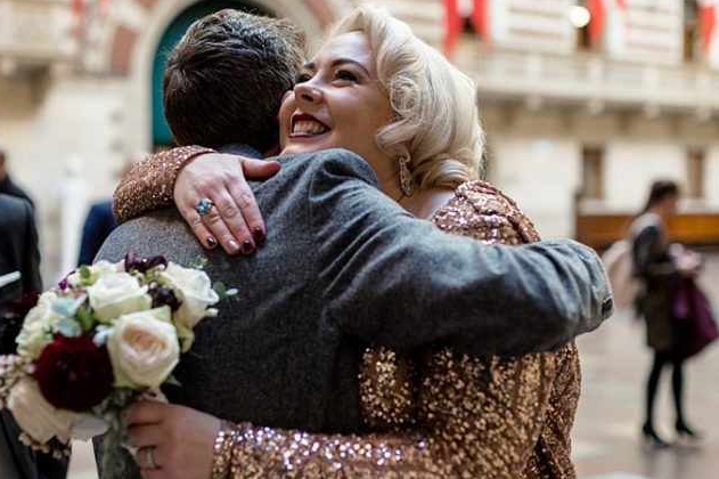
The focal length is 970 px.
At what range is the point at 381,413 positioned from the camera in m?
1.44

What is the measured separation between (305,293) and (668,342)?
244 inches

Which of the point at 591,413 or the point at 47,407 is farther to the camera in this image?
the point at 591,413

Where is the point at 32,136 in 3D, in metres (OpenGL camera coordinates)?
(-5.78, 1.82, -17.01)

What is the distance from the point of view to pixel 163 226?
161 centimetres

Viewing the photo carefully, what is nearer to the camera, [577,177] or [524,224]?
[524,224]

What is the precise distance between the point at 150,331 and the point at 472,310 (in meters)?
0.43

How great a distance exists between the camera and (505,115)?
23826 mm

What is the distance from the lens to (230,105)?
1.71m

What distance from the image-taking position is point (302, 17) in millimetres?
19878

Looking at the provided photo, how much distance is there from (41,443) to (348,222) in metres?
0.57

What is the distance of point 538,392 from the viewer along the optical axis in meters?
1.48

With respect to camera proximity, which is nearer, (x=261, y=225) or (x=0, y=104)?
(x=261, y=225)

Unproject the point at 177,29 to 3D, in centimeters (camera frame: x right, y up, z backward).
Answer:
(-358, 413, -1903)

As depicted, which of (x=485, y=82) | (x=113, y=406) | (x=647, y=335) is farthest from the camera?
(x=485, y=82)

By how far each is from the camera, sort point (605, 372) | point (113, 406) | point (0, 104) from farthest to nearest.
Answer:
point (0, 104), point (605, 372), point (113, 406)

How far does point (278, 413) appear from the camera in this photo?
4.70ft

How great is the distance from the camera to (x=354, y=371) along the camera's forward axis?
144cm

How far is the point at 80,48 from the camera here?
17404 mm

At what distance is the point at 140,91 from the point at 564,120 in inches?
448

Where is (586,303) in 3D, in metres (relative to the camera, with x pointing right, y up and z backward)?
(0.33, -0.09, -1.42)

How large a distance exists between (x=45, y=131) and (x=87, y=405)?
55.3 feet

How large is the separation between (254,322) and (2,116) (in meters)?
16.6
